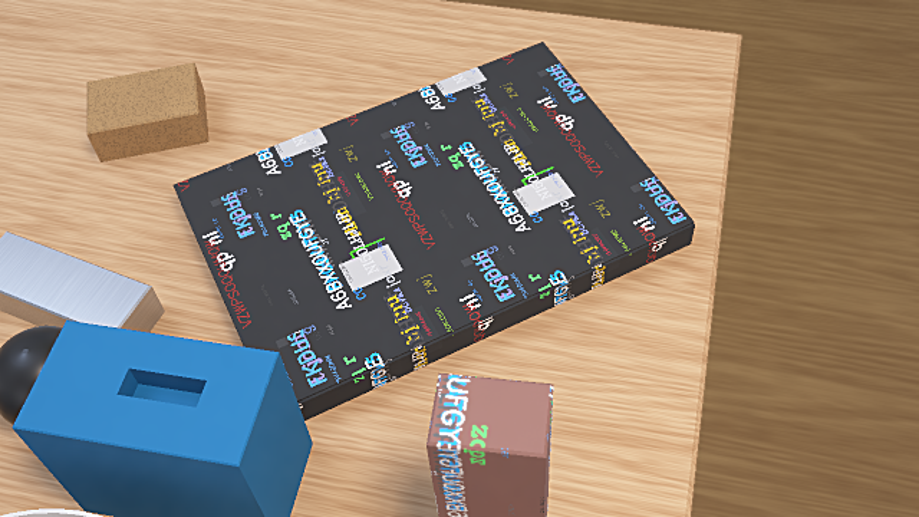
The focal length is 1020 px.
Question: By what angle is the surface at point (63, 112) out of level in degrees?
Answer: 0

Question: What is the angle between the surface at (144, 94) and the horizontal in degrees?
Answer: 0

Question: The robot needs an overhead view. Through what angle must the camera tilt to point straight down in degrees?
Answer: 37

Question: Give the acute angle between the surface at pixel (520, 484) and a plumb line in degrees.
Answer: 0

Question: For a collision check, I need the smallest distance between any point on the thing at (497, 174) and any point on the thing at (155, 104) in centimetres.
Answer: 3.0

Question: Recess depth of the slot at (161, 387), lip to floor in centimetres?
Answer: 1.0

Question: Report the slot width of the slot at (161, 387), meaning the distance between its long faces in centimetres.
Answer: 1.0

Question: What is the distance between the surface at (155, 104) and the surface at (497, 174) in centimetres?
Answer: 16.1

